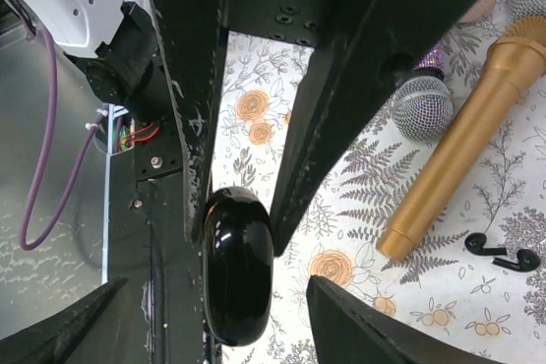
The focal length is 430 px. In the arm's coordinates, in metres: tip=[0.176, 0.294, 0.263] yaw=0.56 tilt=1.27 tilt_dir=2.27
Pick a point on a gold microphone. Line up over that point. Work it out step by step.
Gold microphone: at (519, 54)
Going straight down, the gripper lands at: (219, 286)
Offset right in the image ≈ 0.175 m
Offset up in the image ≈ 0.224 m
Image right, in the arm's axes = (cos(yaw), sin(yaw)) = (cos(0.56), sin(0.56)) = (0.847, 0.531)
Image up, in the arm's axes = (-sin(yaw), cos(yaw)) = (-0.531, 0.847)
Move = offset right × image right + offset up × image up = 0.175 × (0.847, 0.531) + 0.224 × (-0.531, 0.847) = (0.029, 0.283) m
Target = tip + move = (0.176, 0.294) + (0.029, 0.283) = (0.205, 0.577) m
Length of the move = √(0.029² + 0.283²) = 0.284 m
Lined up before moving (within 0.02 m)? 0.284 ≥ 0.02, so no
